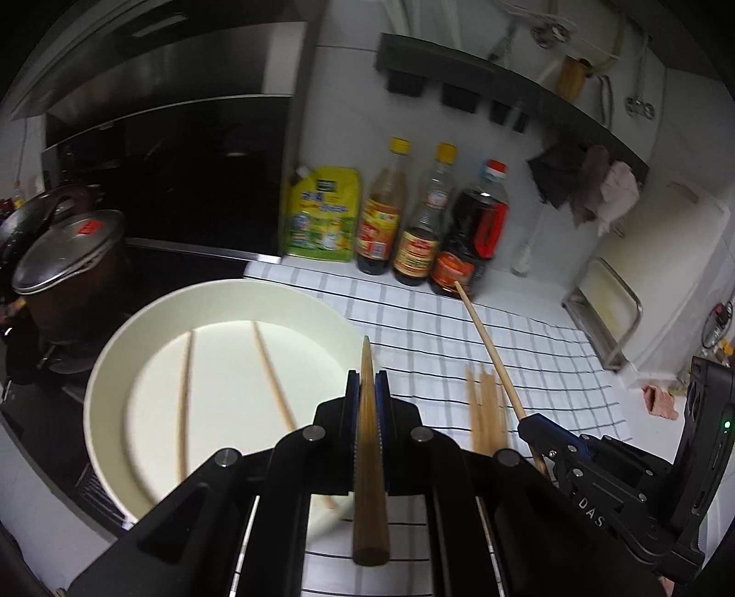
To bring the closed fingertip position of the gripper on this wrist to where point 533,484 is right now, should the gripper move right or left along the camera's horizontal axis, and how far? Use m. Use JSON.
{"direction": "right", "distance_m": 0.042}

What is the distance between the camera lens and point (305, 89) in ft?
1.170

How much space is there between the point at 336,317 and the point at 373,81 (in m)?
0.395

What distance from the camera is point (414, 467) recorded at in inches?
2.66

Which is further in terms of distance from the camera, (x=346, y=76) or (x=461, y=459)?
(x=346, y=76)

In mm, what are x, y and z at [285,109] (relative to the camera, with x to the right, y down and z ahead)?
(-121, -295, 327)

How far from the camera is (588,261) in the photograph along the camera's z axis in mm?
510

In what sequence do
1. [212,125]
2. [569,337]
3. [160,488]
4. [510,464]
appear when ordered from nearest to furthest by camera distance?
[510,464] → [160,488] → [212,125] → [569,337]

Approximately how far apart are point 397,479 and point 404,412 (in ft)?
0.092

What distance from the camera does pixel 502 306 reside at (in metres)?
0.532

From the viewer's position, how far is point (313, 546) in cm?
17.5

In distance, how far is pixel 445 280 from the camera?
0.480m

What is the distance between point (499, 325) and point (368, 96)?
45.4 centimetres

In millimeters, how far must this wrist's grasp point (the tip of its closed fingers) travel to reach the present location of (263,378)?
191

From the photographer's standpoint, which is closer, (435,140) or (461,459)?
(461,459)

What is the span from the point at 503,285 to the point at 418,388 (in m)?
0.364

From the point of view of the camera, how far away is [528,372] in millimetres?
393

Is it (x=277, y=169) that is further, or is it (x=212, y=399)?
(x=277, y=169)

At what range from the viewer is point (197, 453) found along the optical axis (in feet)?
0.654

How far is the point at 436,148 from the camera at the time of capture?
423 mm

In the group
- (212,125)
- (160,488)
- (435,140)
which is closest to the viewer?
(160,488)

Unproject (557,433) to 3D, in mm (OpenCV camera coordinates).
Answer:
(125, 82, 140)

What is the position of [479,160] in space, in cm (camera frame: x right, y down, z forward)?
(20.3, -26.6, 42.6)

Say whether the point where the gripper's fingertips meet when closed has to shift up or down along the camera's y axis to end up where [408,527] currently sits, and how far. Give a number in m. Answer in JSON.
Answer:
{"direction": "down", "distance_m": 0.171}

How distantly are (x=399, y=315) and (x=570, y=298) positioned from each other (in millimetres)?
483

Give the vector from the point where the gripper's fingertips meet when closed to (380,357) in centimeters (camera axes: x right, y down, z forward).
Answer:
(1.8, 2.9, 23.6)

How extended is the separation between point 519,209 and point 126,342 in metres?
0.658
